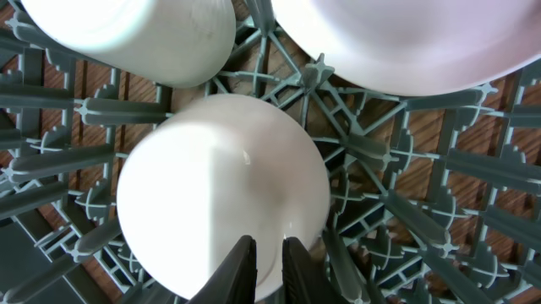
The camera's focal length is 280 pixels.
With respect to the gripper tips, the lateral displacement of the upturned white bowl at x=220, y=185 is 0.7 inches left.
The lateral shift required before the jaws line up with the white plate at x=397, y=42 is 3.5 inches right.
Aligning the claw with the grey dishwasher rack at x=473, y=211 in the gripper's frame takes 6.2 inches right and 2.2 inches down.
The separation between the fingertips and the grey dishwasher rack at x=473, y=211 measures 7.6 inches.
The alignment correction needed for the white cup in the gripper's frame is 2.1 inches left and 2.7 inches up.
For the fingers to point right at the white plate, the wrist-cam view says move up.
